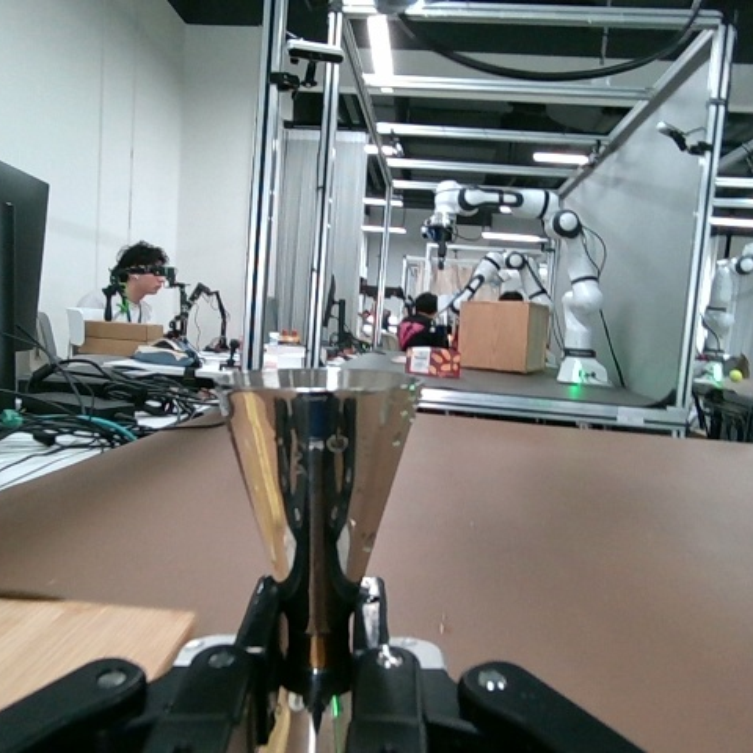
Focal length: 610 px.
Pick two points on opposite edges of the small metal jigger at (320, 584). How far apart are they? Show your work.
Physical span ≈ 8.0 cm
Edge pixels: (320, 369), (320, 719)
Span in pixels = 719 - 369 = 350 px
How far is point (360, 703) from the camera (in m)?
0.10
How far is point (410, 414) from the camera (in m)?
0.13
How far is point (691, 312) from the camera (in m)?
1.86
